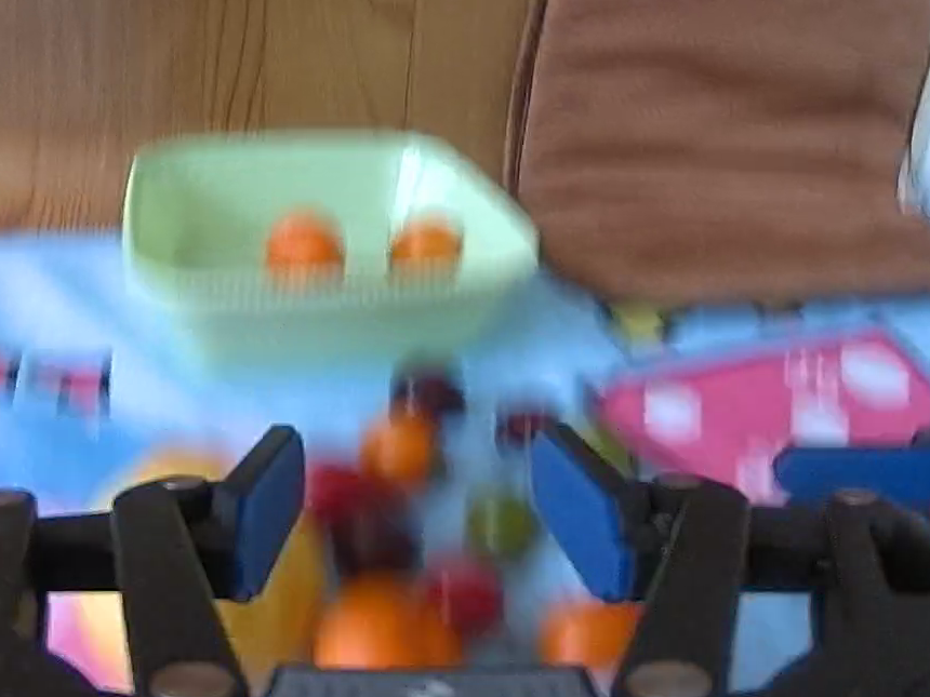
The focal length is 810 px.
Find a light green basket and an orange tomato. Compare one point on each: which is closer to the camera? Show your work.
Light green basket: pixel (202, 209), depth ~ 41.5 cm
Orange tomato: pixel (400, 447), depth ~ 26.0 cm
Comparison: 26.0 < 41.5
Answer: orange tomato
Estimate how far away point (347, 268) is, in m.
0.423
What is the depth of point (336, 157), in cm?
43.9
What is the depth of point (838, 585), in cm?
7.2
